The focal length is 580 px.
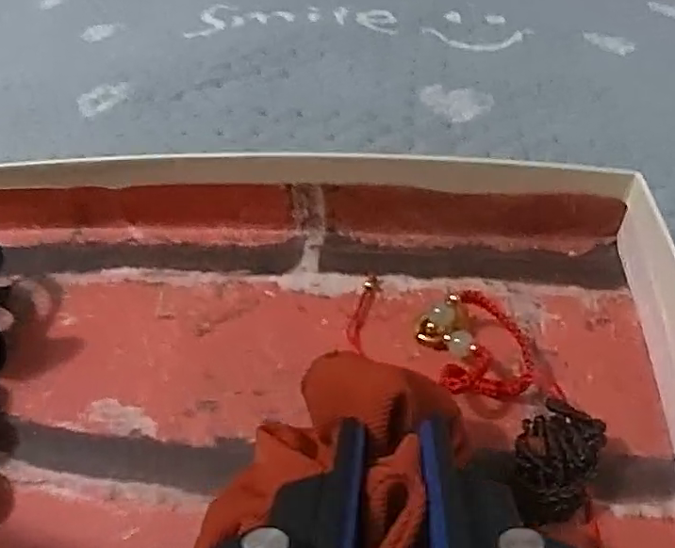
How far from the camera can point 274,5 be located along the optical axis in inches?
16.05

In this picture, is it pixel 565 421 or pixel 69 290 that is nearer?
pixel 565 421

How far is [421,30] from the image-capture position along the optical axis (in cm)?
36.2

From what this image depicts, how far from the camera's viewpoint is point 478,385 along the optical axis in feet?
0.542

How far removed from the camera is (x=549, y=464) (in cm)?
13.5

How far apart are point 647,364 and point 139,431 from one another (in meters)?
0.161

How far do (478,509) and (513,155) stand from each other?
0.204 meters

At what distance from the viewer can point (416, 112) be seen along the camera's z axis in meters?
0.283

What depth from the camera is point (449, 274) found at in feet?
0.656

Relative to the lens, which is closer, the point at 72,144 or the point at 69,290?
the point at 69,290

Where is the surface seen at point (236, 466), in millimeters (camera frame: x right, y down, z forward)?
(-29, 54, 156)

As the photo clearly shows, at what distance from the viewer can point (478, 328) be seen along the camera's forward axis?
183 mm

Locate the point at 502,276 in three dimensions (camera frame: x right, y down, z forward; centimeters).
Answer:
(5.7, 0.1, 19.8)

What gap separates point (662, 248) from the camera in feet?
0.539

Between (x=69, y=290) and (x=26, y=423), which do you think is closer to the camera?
(x=26, y=423)

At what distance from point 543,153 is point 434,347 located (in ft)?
0.422

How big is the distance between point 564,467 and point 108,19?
18.46 inches

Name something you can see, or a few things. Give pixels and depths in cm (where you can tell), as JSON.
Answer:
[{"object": "orange fabric scrunchie", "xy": [376, 398], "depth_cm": 12.1}, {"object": "grey bedspread", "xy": [293, 85], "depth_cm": 30.9}, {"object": "dark braided bracelet", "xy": [558, 454]}]
